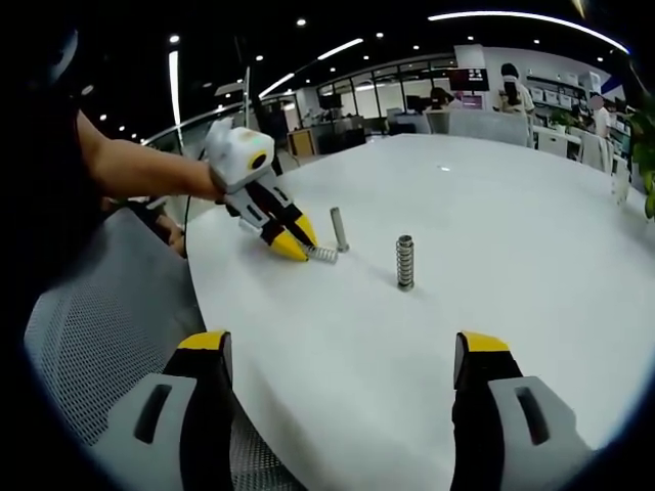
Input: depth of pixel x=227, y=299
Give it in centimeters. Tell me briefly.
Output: Pixel x=227, y=299 lies at roughly 24.6 centimeters from the camera.
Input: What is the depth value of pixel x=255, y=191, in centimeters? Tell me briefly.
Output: The z-distance from the camera to pixel x=255, y=191 is 28.0 centimeters.
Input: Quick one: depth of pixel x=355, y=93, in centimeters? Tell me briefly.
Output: In this image, the depth of pixel x=355, y=93 is roughly 456.4 centimeters.
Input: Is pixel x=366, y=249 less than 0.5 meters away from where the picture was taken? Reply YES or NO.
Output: YES
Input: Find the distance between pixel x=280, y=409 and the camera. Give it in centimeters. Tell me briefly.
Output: Seen from the camera, pixel x=280, y=409 lies at a depth of 12.5 centimeters.
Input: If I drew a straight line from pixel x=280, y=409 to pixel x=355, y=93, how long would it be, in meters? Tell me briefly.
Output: The vector from pixel x=280, y=409 to pixel x=355, y=93 has a length of 5.919 meters.
